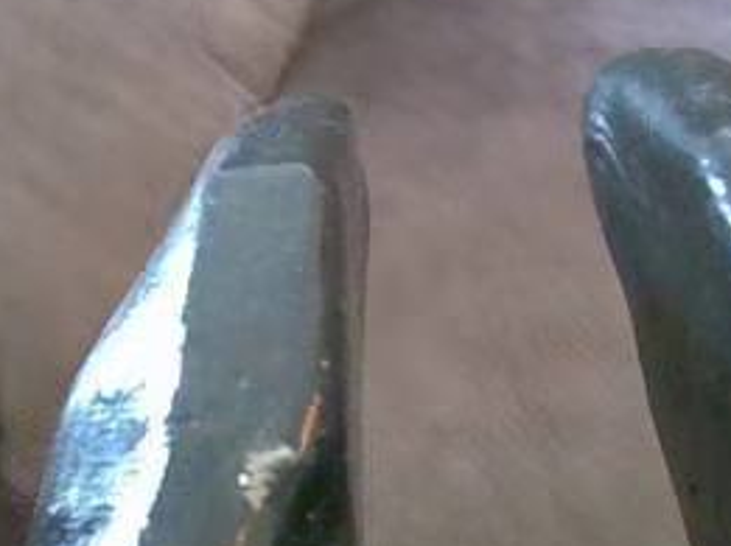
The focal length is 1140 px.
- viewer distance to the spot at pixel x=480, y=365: 0.419 meters
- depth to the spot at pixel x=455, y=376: 0.418 meters
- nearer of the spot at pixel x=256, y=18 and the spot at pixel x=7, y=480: the spot at pixel x=7, y=480
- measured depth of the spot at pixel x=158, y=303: 0.065 meters
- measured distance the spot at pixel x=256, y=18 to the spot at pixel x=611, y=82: 0.519 meters
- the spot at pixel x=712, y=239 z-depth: 0.069 meters
